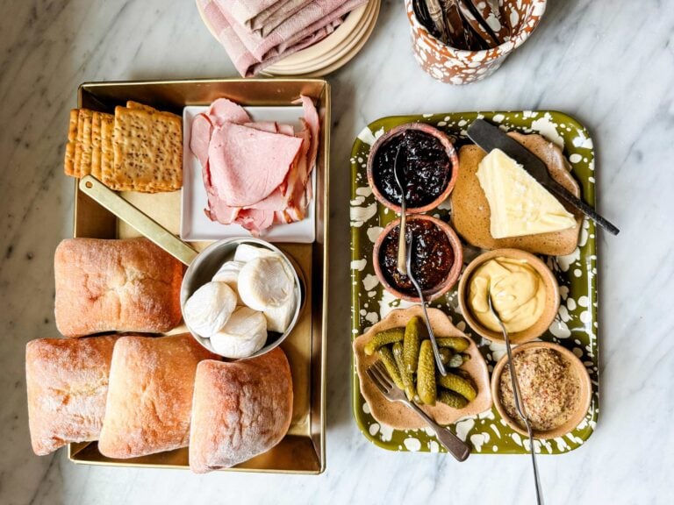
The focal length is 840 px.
how far apart the silver spoon at (x=517, y=396) and the small spoon in jam at (x=423, y=307)
Reply in plain English. approx 11.7 centimeters
How much is the distance from the green speckled enamel tray at (x=566, y=271) to the brass serving tray at (x=306, y=254)? Reply in plain English. Around 25.2 centimeters, point to point.
Give the depth of the brass serving tray at (x=306, y=254) relative to the camera. Reply in plain English. About 83.6 centimeters.
How far does the camera sit from the green speckled enamel tray at (x=566, y=271)? Reply in plain English. It's roughly 80.9 centimeters from the lens.
how far is it the surface at (x=591, y=244) to the surface at (x=338, y=286)
Reply in plain English. Estimated: 24.7 centimeters.
Please give distance of the butter knife at (x=532, y=167) from the surface at (x=46, y=39). Reply in plain English. Estimated: 50.7 centimeters.
What is the depth value of the silver spoon at (x=517, y=396)? Reply in plain English. I'd estimate 76.7 centimeters.
